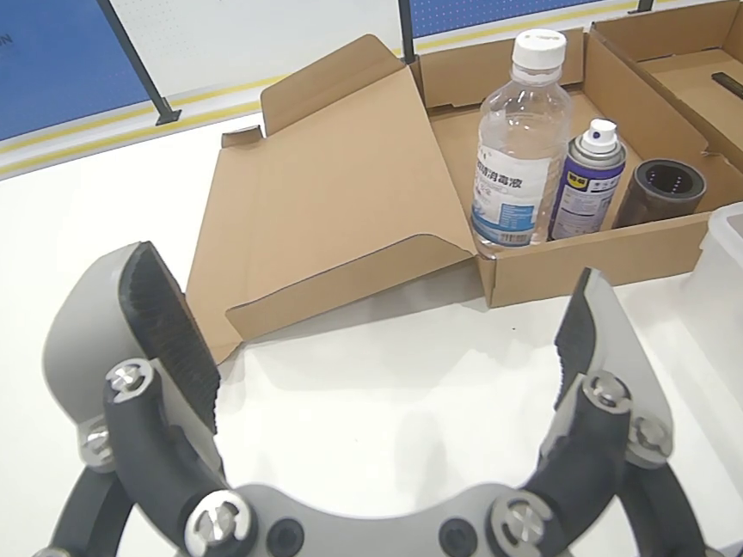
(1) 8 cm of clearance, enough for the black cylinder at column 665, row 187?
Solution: yep
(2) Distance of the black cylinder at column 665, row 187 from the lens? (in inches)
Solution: about 12.5 in
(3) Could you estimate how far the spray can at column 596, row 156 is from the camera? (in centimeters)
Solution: about 29.4 cm
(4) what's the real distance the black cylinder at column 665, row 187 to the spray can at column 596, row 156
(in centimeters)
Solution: about 7.4 cm
